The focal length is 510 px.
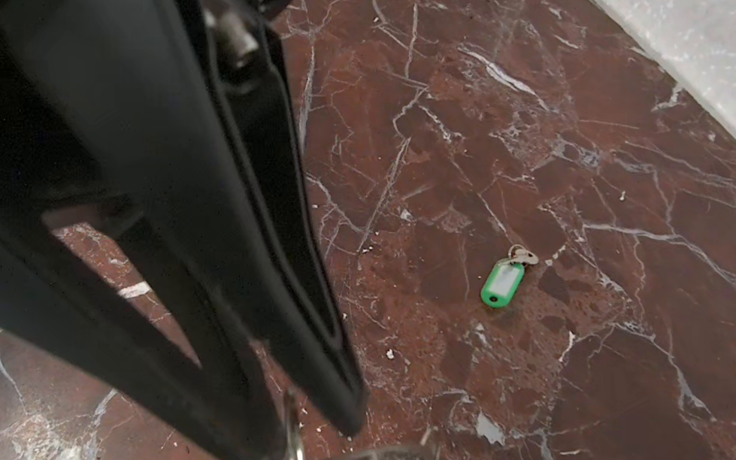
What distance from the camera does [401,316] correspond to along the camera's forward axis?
1.296 ft

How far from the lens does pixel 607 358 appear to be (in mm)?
403

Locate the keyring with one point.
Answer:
(298, 457)

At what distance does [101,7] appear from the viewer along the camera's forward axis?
0.058 meters

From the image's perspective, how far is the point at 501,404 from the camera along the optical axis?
36.9 centimetres

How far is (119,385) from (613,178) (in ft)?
1.683

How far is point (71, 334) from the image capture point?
2.95 inches

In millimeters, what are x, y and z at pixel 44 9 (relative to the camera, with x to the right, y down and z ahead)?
(-40, -25, 57)

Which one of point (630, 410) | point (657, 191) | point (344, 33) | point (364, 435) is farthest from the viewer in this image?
point (344, 33)

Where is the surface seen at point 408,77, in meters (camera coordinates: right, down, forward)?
(0.040, -0.156, 0.564)

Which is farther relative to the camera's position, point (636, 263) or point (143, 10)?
point (636, 263)

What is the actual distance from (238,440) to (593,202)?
0.462m

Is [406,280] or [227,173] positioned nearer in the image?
[227,173]

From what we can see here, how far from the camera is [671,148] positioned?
0.549 metres

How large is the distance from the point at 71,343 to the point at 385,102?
1.590ft

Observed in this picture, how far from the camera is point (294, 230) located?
0.340 feet

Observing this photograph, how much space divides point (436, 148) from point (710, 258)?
24.1cm

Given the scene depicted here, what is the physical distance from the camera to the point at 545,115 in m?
0.554
